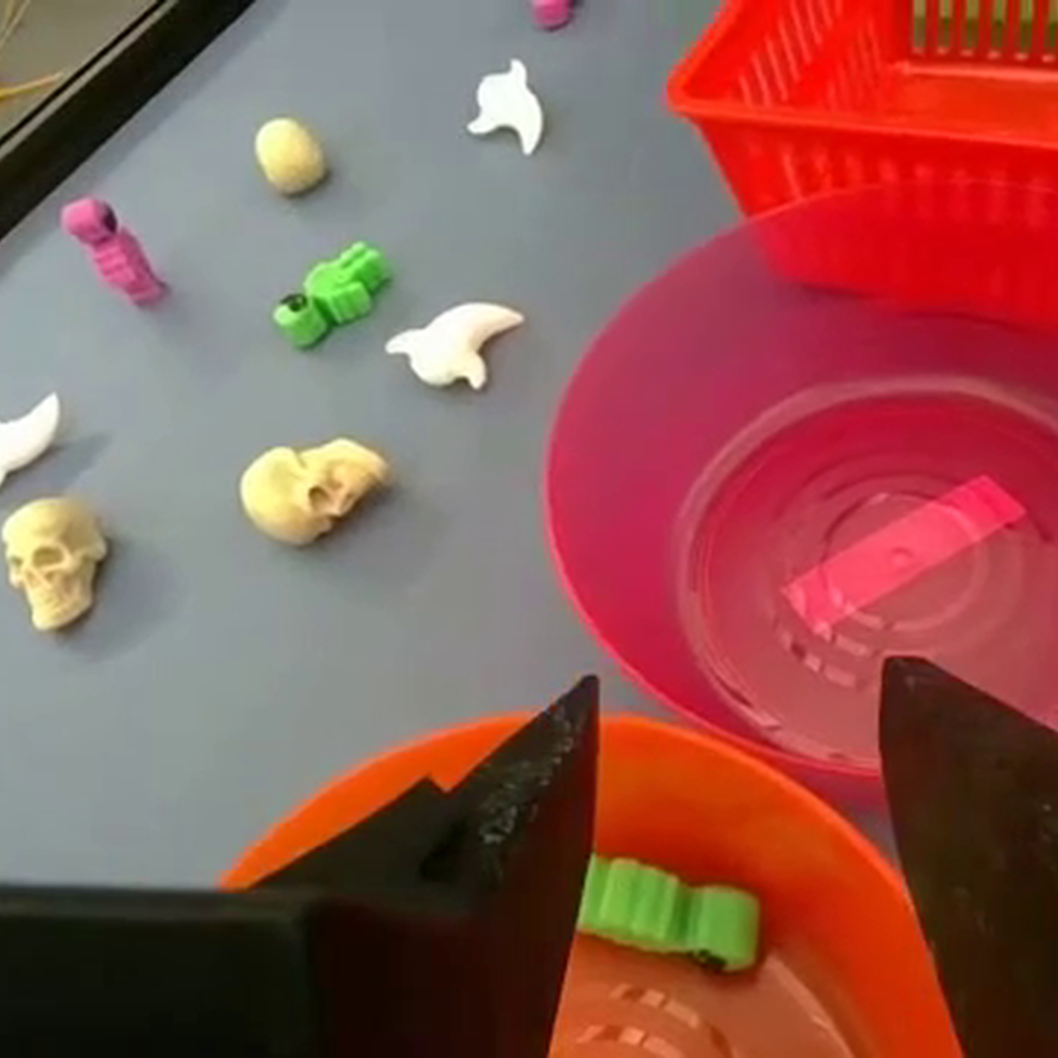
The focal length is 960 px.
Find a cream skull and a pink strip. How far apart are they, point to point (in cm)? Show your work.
Cream skull: at (54, 545), depth ~ 23.1 cm
Pink strip: at (956, 518), depth ~ 19.0 cm
Gap across the image ~ 20.6 cm
Depth gap = 23.1 - 19.0 = 4.1 cm
Distance = sqrt(gap across the image**2 + depth gap**2) = sqrt(20.6**2 + 4.1**2) = 21.0 cm
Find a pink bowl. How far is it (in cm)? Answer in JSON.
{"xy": [944, 439], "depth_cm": 20.0}
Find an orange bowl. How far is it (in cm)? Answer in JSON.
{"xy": [700, 809], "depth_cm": 14.1}
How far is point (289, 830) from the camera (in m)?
0.14
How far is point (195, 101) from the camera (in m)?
0.37
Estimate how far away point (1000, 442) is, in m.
0.20
